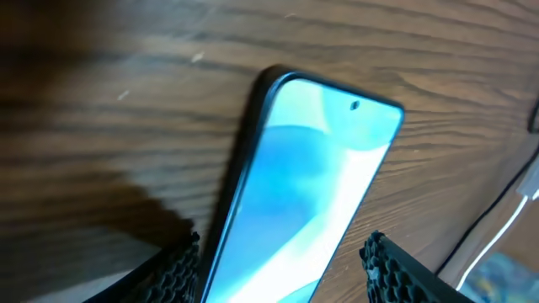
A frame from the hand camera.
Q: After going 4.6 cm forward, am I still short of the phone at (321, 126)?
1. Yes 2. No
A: 2. No
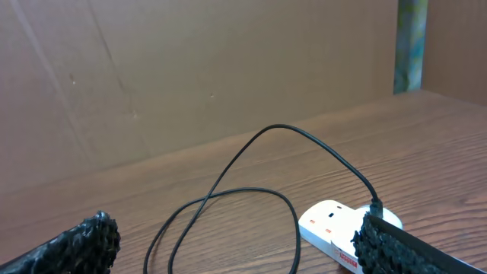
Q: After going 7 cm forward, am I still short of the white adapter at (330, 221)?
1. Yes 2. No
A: 1. Yes
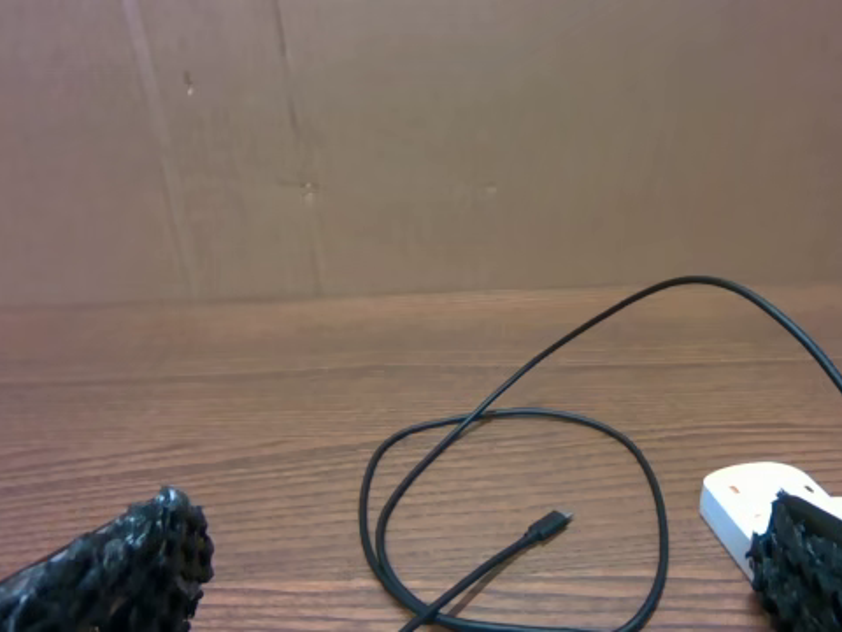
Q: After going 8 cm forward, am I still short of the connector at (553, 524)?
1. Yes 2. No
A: 1. Yes
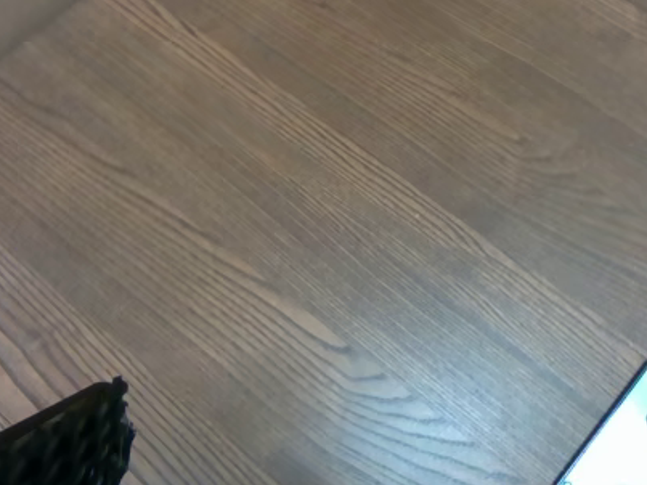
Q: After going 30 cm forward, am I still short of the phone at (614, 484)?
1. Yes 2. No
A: 2. No
